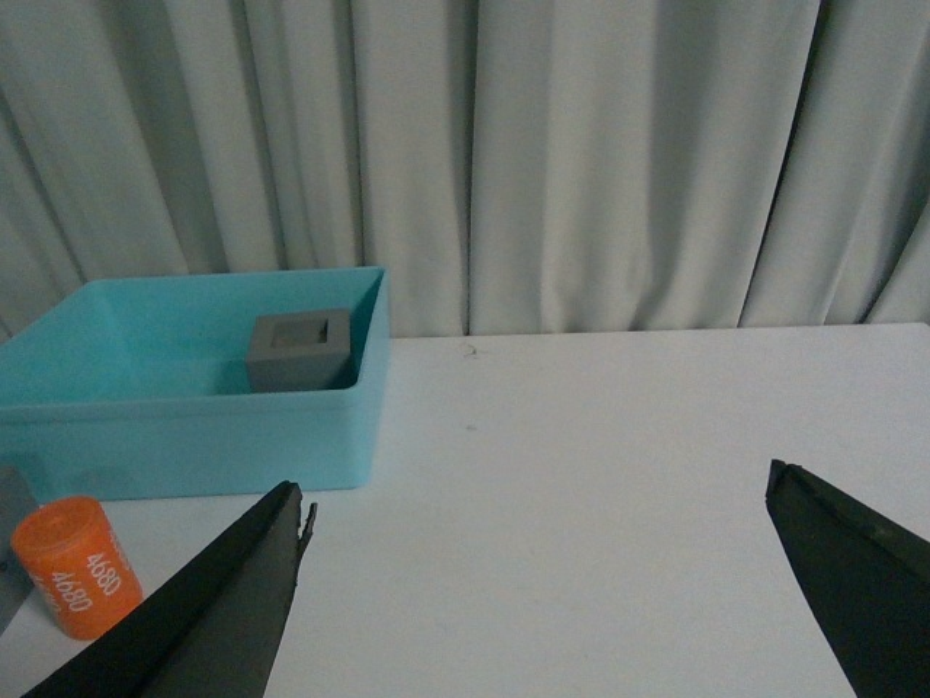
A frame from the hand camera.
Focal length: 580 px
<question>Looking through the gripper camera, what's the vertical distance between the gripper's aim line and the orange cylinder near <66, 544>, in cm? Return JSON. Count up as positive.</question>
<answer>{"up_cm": -18.8}</answer>
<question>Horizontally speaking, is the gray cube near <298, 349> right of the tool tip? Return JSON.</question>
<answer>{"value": false}</answer>
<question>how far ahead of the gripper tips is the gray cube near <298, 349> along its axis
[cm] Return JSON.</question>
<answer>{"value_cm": 36.1}</answer>
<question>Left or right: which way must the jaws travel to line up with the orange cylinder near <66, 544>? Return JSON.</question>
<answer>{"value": "left"}</answer>
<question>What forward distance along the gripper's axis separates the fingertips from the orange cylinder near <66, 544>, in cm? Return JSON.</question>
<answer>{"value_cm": 15.3}</answer>
